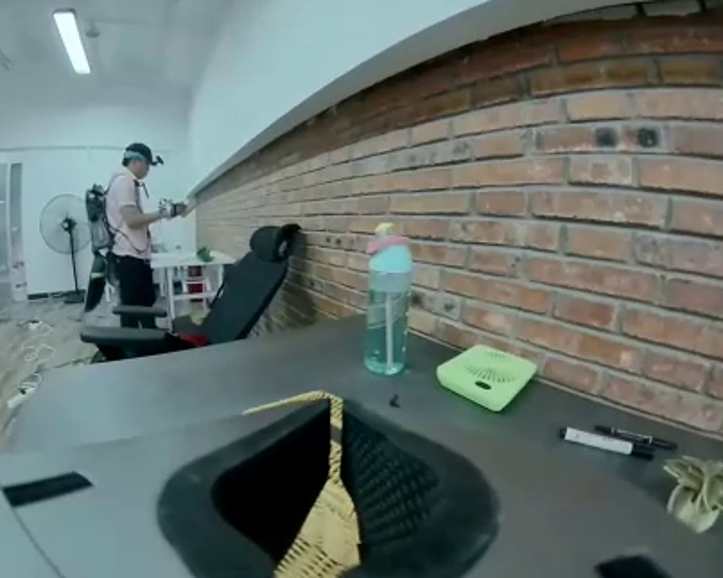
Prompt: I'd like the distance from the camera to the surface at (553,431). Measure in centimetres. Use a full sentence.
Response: In camera coordinates, the surface at (553,431) has a depth of 33.9 cm.

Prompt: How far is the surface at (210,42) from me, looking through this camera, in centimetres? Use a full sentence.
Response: From the viewpoint of this photo, the surface at (210,42) is 203.7 cm away.

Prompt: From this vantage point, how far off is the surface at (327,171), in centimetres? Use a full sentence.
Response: The surface at (327,171) lies at roughly 93.6 cm from the camera.

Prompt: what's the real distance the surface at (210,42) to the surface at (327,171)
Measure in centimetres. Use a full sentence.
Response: The distance separating the surface at (210,42) and the surface at (327,171) is roughly 293.0 cm.

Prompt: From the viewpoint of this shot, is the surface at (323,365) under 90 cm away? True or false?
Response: True

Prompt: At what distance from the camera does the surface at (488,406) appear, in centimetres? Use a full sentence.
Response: From the lens, the surface at (488,406) is about 39.5 cm away.

